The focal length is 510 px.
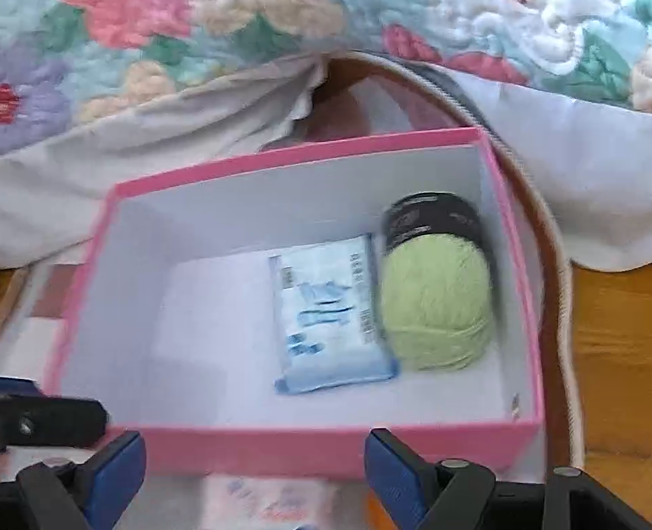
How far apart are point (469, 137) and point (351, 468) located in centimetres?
22.6

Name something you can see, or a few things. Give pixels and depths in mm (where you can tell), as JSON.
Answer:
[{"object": "pink box", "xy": [329, 452], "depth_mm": 253}, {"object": "green yarn ball", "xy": [435, 304], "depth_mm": 304}, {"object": "small pink-white tissue pack", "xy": [267, 507], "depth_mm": 294}, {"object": "orange ball", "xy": [380, 517]}]

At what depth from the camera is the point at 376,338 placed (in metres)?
0.353

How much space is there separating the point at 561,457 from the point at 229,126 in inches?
16.02

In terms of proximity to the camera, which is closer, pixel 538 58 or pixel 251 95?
pixel 538 58

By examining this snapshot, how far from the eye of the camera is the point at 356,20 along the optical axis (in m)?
0.322

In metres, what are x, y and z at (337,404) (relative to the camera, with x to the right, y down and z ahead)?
(0.009, 0.097, 0.346)

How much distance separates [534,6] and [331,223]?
0.230 metres

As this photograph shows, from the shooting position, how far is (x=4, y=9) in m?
0.356

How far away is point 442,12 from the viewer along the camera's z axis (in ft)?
0.921

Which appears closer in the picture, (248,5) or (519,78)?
(519,78)

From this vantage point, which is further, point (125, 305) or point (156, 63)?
point (156, 63)

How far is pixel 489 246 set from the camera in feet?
1.134

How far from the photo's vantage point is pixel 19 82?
15.79 inches

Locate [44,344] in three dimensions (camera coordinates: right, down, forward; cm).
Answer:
(-27.3, 7.3, 43.7)

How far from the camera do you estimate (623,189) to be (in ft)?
1.015

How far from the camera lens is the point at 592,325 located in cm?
35.5

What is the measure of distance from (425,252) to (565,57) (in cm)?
15.4
